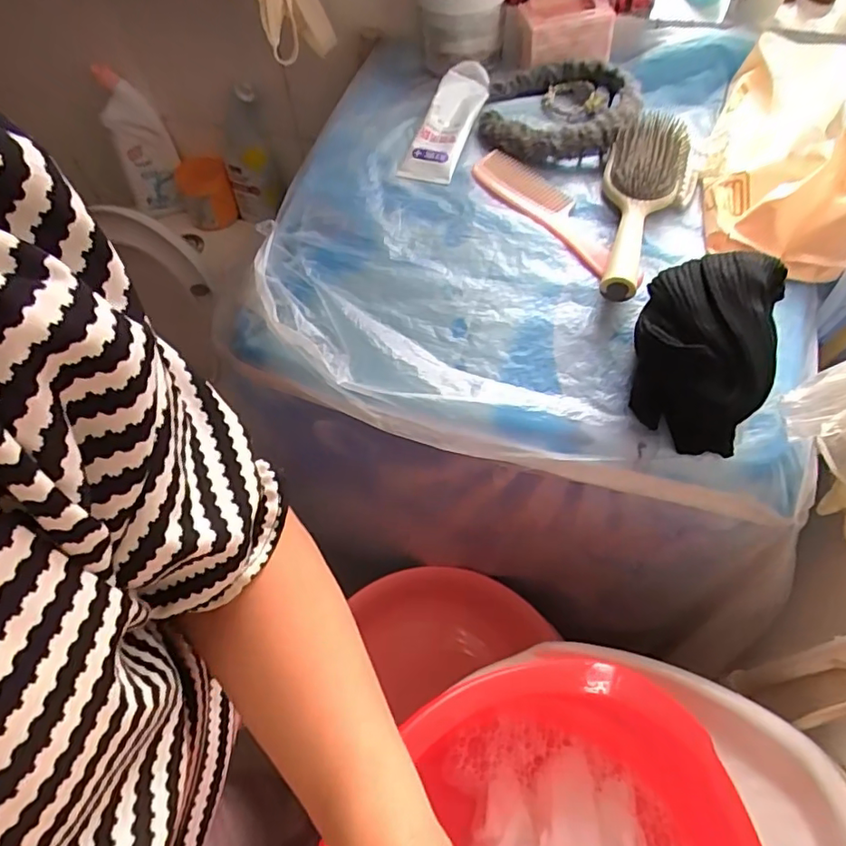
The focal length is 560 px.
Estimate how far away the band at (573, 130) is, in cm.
58.4
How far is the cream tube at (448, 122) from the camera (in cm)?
59.4
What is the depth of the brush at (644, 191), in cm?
51.3
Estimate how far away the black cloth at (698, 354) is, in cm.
43.2
